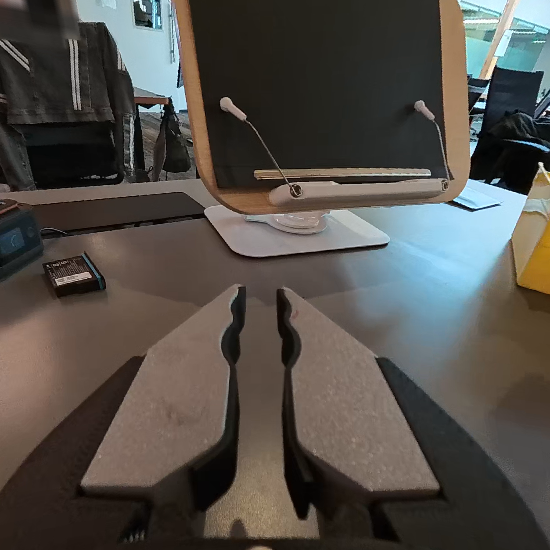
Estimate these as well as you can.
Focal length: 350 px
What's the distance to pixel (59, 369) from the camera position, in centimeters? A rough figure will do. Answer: 23
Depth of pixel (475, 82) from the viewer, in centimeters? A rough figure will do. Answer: 358
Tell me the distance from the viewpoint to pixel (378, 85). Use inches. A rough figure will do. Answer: 16
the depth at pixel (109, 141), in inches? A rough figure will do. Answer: 70
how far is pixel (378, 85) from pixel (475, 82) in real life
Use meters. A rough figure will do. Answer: 3.92
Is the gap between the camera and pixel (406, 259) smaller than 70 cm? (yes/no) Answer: yes
